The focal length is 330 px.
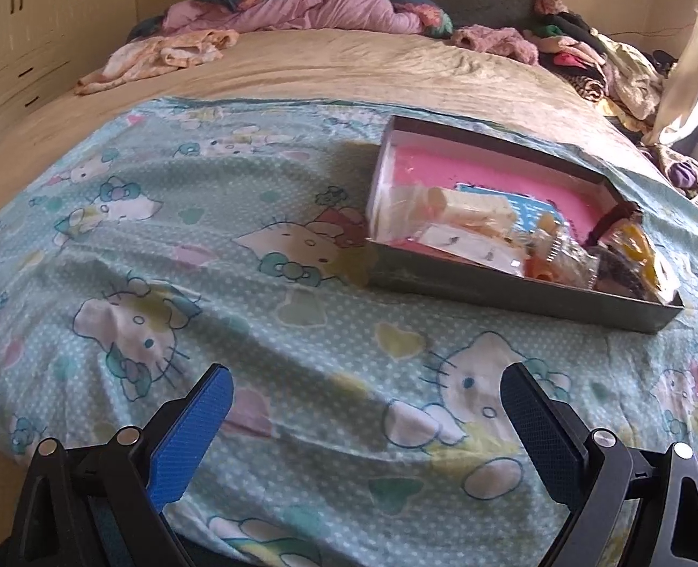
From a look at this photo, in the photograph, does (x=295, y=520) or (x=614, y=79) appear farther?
(x=614, y=79)

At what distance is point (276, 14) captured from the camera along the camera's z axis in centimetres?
103.4

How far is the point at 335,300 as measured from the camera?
0.211 meters

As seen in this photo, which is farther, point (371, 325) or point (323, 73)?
point (323, 73)

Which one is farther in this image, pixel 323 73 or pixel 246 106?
pixel 323 73

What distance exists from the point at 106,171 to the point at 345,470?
39.4 cm

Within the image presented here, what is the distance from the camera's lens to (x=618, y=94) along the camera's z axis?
107.1cm

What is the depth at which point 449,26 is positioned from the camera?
1.141 metres

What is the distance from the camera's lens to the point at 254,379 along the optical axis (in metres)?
0.177

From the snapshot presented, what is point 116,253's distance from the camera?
21.9cm

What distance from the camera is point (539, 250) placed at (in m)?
0.221

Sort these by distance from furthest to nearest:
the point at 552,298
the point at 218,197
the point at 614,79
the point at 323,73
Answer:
the point at 614,79 → the point at 323,73 → the point at 218,197 → the point at 552,298

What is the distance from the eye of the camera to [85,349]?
17.7cm

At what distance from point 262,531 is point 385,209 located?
0.798 ft

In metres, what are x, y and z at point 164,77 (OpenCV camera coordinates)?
(-0.460, -0.499, 0.599)

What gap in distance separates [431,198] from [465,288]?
7.2cm

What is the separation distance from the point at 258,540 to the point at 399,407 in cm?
10.7

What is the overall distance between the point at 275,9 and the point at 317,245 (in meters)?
1.387

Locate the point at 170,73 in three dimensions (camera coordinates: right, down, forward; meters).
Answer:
(-0.459, -0.524, 0.621)

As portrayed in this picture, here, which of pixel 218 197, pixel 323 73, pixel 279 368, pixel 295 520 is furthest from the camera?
pixel 323 73

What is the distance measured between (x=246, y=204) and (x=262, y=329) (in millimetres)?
136

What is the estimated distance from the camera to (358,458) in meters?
0.157

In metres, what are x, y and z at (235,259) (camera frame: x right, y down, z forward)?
(-0.081, -0.017, 0.228)
